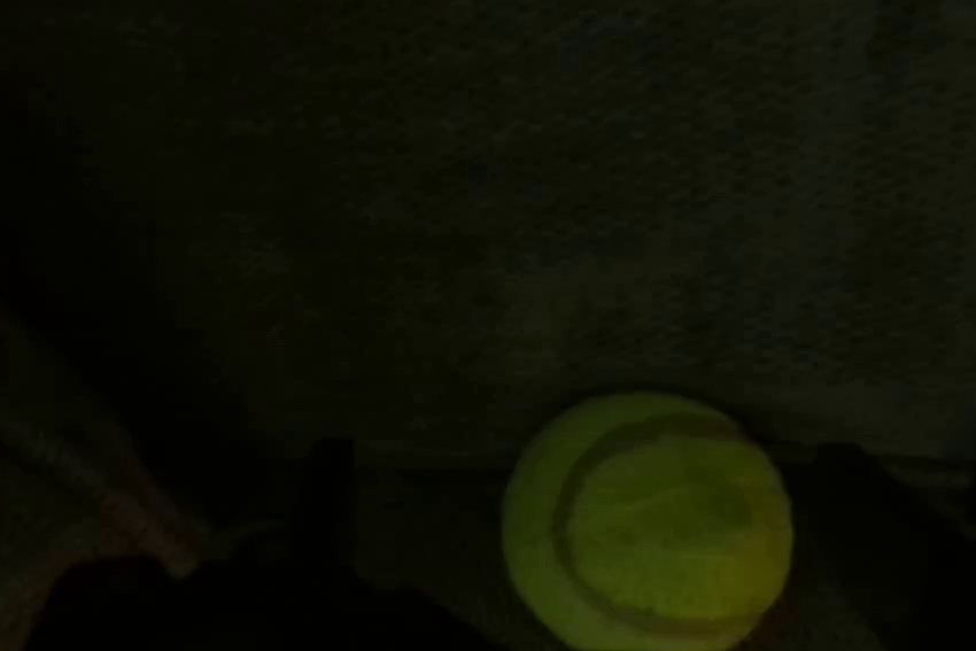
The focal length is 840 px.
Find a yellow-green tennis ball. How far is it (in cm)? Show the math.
Position in the image: (645, 528)
Edge pixels: (503, 516), (791, 533)
Size in the image = √((791 − 503)² + (533 − 516)²) = 289 px
Actual size ≈ 5.8 cm
Distance = focal length × actual size ÷ size in the image = 840 × 5.8 ÷ 289 = 16.9 cm
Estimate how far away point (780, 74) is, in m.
0.143
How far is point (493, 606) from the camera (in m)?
0.217
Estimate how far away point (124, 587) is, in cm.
10.4
